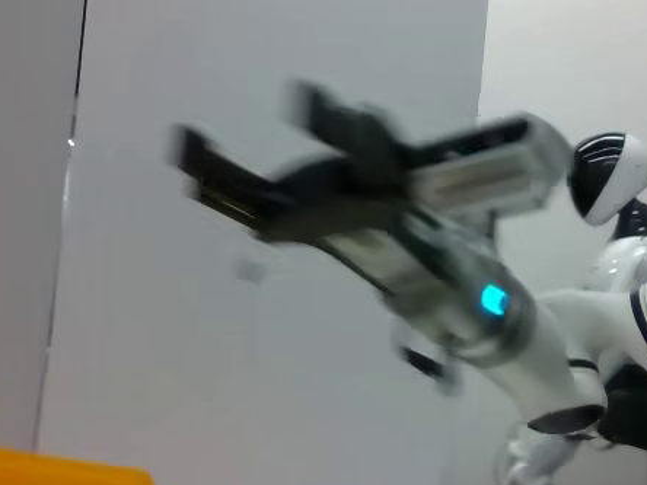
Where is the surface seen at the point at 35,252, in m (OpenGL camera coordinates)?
(-0.284, -0.010, -0.866)

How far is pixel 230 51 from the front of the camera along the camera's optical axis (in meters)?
0.916

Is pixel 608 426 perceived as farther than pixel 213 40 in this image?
Yes

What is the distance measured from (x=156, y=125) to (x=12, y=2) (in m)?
0.177

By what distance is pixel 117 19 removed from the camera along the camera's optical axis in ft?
3.060

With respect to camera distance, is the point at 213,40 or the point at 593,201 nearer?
the point at 213,40

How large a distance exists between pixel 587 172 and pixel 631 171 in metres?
0.104

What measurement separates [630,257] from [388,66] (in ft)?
3.878

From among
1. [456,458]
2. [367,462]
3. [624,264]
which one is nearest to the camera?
[367,462]

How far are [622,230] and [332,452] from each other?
1.421 meters

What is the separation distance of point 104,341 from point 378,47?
40.4 cm

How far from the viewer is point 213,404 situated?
86.0cm

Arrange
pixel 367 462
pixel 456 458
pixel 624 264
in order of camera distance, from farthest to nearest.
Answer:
pixel 456 458, pixel 624 264, pixel 367 462

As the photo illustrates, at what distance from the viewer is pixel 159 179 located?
0.893 meters

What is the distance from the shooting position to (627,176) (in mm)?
2035

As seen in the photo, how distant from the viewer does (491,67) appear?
8.727ft

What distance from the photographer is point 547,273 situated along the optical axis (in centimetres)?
259.9

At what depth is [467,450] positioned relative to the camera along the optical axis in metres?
2.569

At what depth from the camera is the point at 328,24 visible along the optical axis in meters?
0.914

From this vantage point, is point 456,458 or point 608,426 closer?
point 608,426

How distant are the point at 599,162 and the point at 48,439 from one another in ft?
5.098

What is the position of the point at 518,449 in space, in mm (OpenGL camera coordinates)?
(427, -456, -1974)

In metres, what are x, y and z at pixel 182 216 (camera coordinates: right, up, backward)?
(-0.141, 0.026, -0.884)
